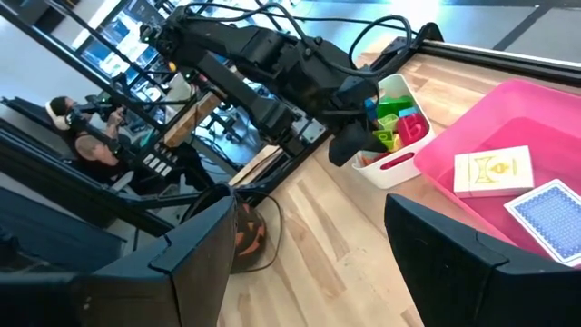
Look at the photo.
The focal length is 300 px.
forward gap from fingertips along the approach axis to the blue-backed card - 20.7 centimeters
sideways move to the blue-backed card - Right: 29.0 centimeters
